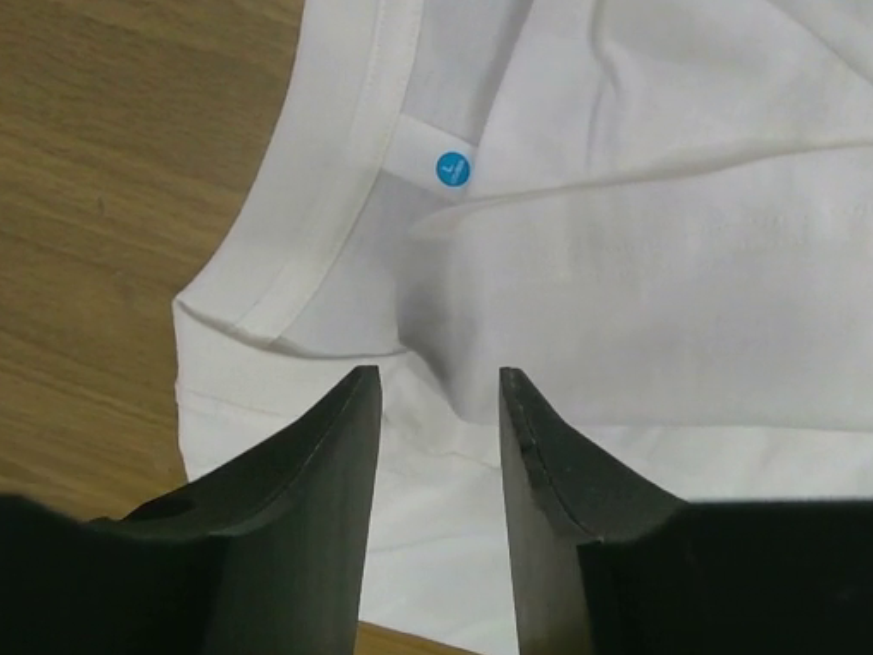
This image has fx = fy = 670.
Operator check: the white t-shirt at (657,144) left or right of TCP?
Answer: Right.
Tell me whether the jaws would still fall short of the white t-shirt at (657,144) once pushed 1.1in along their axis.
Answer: Yes.
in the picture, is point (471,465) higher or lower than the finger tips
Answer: Lower.
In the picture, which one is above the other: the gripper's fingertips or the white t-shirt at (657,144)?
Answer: The white t-shirt at (657,144).
